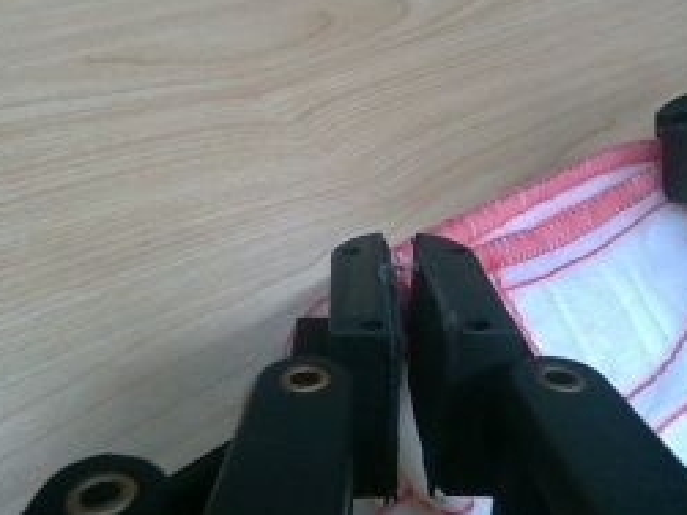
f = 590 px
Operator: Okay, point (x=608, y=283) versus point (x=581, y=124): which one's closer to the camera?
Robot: point (x=608, y=283)
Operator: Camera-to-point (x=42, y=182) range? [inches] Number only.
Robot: 6.3
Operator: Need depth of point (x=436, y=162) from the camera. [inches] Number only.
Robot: 8.3
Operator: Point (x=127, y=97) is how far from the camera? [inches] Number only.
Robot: 7.3
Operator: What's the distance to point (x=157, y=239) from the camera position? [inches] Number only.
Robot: 6.3
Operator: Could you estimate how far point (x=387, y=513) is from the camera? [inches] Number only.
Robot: 4.7
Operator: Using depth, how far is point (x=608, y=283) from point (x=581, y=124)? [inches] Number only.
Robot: 4.4
